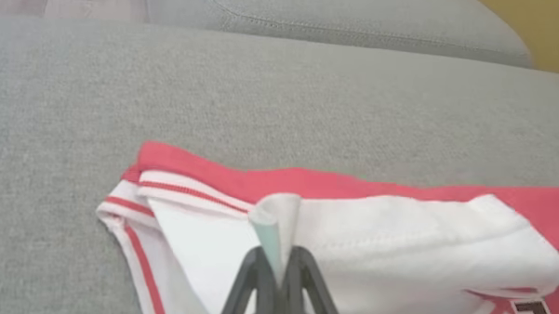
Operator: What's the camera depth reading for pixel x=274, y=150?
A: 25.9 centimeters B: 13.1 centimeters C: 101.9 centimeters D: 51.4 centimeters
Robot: A
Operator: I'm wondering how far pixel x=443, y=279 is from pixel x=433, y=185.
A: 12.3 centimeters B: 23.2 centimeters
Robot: A
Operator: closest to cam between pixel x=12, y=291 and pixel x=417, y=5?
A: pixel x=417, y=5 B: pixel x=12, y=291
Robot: B
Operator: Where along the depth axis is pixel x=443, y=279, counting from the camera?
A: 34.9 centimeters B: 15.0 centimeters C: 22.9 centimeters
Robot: B
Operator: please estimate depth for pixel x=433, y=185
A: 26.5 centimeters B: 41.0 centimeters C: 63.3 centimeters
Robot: A
